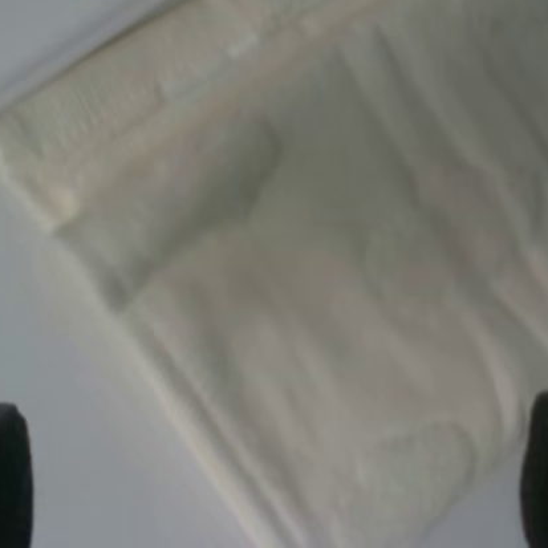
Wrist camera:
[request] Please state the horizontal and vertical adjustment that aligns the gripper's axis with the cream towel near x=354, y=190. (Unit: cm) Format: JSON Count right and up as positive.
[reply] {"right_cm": 2.1, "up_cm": 1.6}
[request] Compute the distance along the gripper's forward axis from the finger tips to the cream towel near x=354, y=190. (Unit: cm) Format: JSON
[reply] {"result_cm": 6.5}
